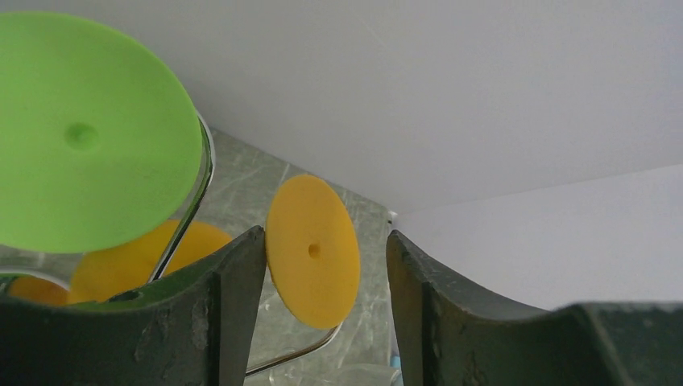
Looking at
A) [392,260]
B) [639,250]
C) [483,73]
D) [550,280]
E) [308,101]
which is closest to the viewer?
[392,260]

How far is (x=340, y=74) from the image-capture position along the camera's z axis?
0.41 m

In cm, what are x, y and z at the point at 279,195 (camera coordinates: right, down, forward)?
(-2.8, 0.0, 16.1)

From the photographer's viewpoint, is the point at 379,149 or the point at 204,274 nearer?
the point at 204,274

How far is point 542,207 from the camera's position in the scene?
682mm

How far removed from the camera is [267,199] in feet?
1.91

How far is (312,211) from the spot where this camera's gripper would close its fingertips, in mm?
27

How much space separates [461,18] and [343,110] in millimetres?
195

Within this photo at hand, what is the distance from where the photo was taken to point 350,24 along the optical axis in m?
0.34

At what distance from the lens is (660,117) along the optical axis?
17.95 inches

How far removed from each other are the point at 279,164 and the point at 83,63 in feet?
1.62

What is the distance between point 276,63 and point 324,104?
0.09m

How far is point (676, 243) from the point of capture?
540 millimetres

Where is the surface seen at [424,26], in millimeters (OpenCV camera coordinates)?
(81, -165, 337)

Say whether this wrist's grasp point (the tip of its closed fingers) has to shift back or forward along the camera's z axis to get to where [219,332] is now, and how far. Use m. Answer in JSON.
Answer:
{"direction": "back", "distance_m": 0.058}

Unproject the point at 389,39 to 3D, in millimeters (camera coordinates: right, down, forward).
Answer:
(50, -160, 353)

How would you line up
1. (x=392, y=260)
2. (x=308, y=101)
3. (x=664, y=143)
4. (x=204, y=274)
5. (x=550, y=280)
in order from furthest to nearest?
(x=550, y=280) > (x=664, y=143) > (x=308, y=101) > (x=392, y=260) > (x=204, y=274)

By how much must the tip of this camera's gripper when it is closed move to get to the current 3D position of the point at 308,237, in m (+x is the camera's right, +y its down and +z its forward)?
(-0.009, 0.003, 0.016)

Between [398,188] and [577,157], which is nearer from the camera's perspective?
[577,157]

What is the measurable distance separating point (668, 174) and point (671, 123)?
0.15 metres

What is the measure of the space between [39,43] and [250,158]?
17.92 inches

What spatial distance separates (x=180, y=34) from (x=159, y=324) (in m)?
0.38

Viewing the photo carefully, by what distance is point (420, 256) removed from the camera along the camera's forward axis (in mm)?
110

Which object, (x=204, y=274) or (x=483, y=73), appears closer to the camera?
(x=204, y=274)

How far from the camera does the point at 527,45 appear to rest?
0.35 meters

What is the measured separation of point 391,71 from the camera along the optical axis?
0.40 m

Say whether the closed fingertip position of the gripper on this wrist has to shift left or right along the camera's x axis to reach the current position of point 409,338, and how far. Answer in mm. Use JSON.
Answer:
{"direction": "right", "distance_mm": 26}
